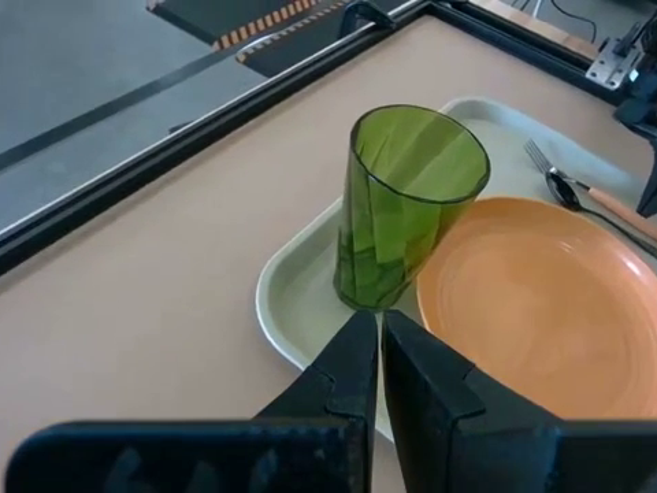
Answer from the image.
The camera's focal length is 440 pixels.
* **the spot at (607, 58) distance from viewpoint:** 73.6cm
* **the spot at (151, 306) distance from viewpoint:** 39.6cm
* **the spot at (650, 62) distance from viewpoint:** 65.0cm
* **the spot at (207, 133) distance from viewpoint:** 50.7cm
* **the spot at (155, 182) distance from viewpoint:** 47.6cm
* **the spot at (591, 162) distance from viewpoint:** 60.2cm
